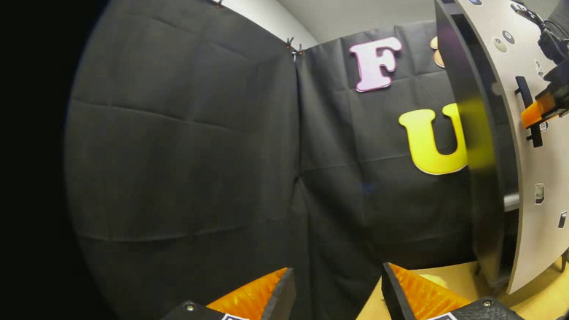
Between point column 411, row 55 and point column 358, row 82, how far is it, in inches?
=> They're about 11.7 inches apart.
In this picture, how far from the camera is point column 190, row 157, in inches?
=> 30.6 inches, roughly.
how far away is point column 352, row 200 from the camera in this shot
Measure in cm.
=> It's 91.4 centimetres away.
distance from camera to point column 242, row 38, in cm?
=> Looks like 110.0 centimetres.
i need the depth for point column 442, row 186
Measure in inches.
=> Its depth is about 27.6 inches.
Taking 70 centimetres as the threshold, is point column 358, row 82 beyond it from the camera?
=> Yes
